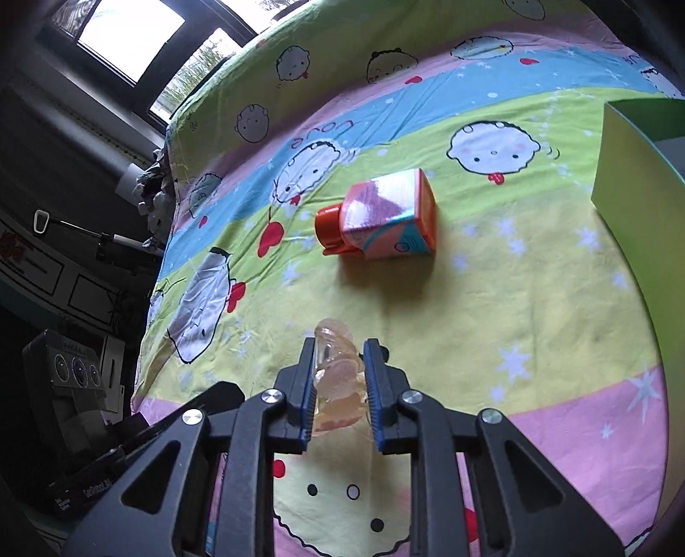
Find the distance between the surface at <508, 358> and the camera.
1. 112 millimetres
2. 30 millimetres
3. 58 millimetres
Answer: 1.
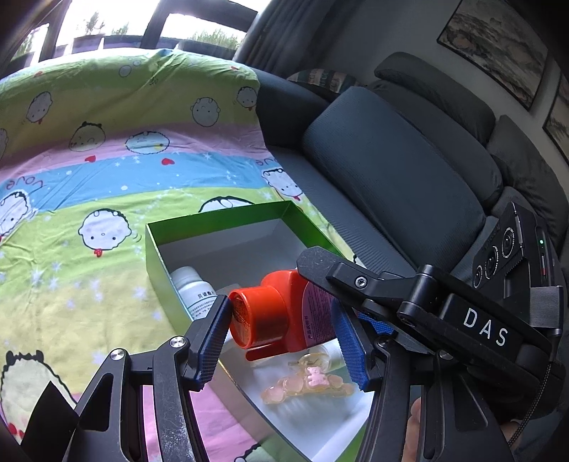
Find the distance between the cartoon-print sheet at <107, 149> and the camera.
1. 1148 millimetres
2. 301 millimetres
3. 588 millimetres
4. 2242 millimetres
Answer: 2.
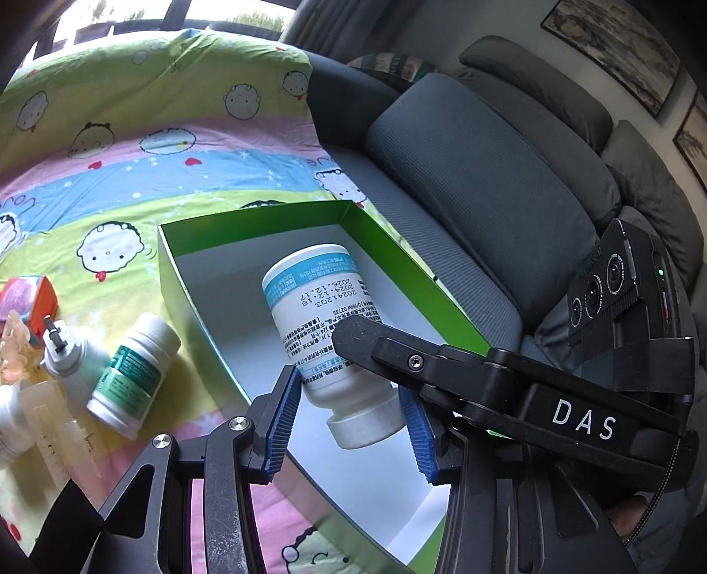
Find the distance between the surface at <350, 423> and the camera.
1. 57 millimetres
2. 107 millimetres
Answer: 2.
